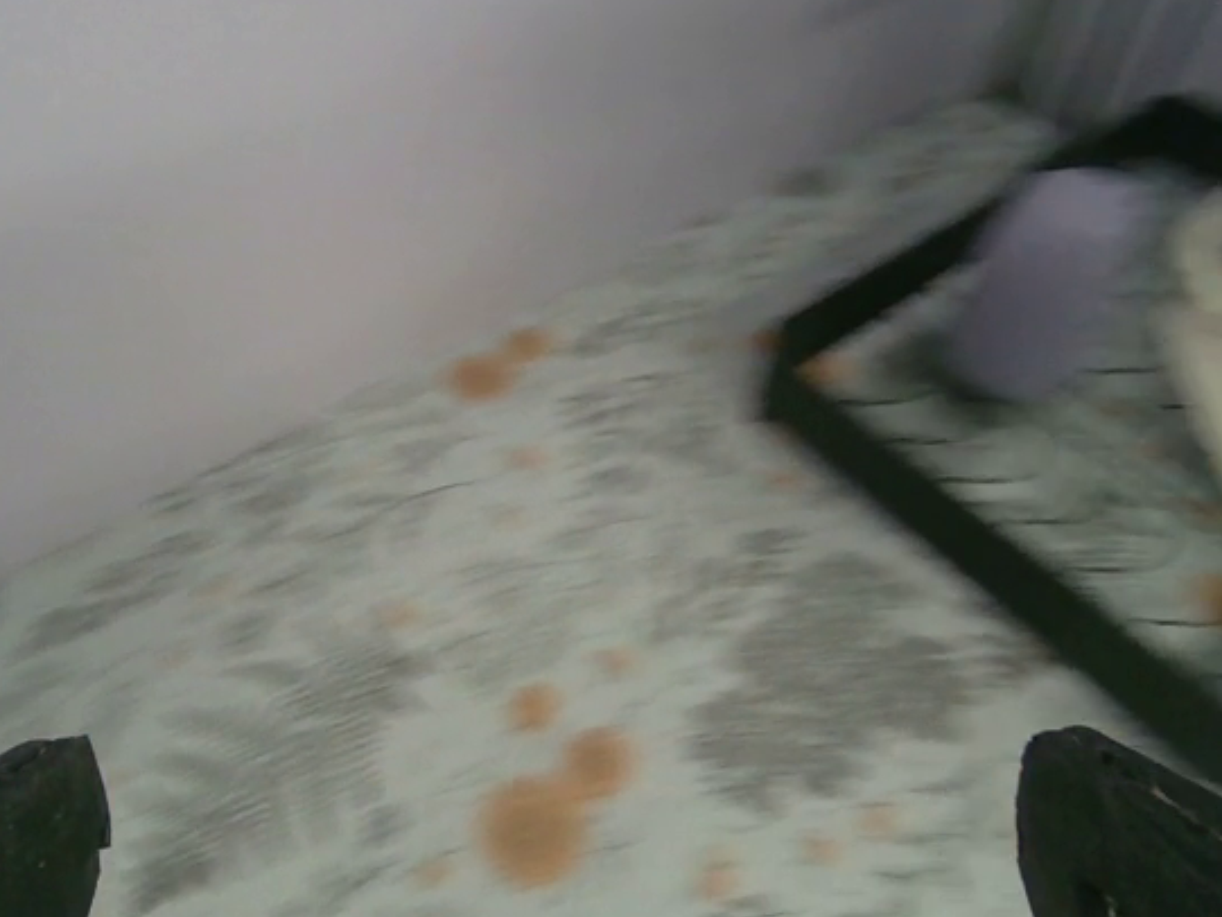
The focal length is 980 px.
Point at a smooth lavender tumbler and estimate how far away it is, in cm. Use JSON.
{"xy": [1060, 236], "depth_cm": 47.3}
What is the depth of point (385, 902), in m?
0.393
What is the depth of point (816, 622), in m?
0.476
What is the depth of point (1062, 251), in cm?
47.5
